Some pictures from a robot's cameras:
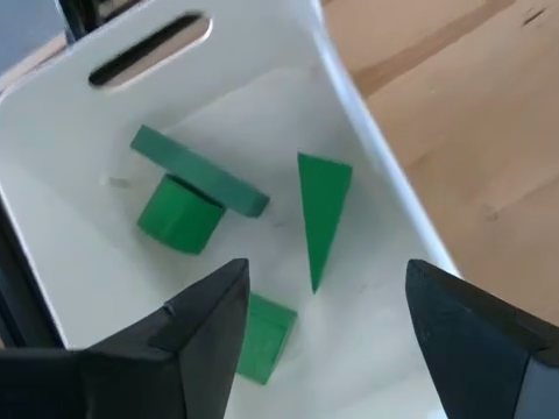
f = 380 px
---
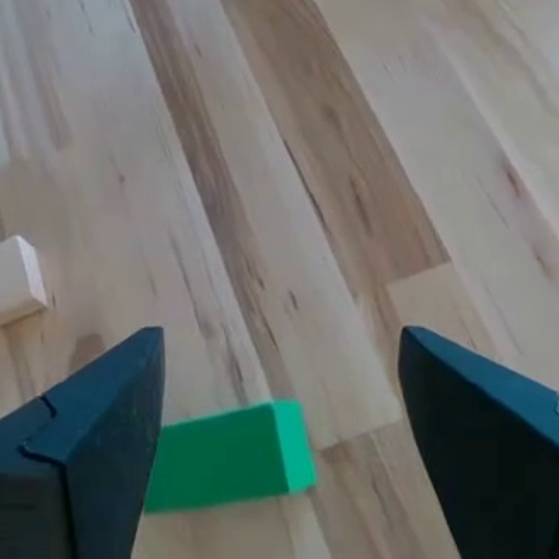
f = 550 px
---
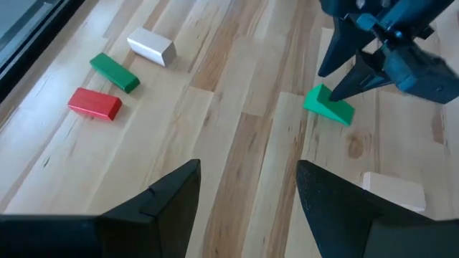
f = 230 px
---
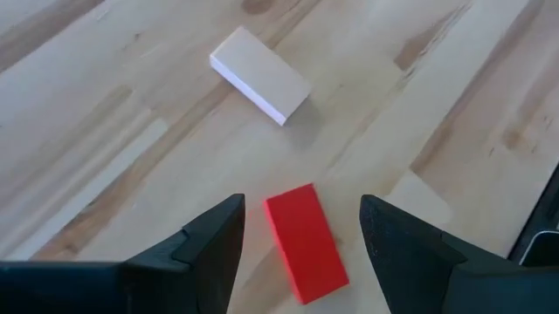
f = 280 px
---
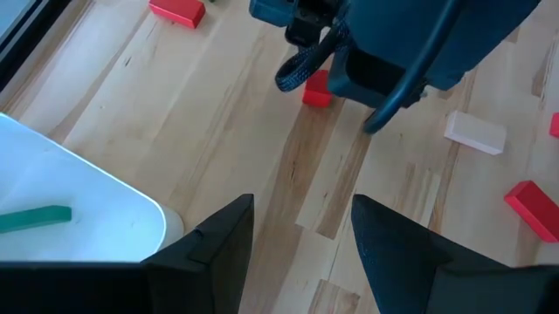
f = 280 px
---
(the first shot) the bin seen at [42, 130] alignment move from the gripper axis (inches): 4.6 to the left and 1.4 up
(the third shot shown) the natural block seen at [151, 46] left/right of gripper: left
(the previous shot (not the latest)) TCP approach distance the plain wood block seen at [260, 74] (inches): 3.3
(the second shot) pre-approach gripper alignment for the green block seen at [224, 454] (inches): 0.6 to the left and 3.1 down
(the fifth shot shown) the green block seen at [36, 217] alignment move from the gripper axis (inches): 9.6 to the left and 3.5 down
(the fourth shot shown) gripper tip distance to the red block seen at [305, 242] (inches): 2.2
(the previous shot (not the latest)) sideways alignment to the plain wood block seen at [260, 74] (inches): 0.9 to the left
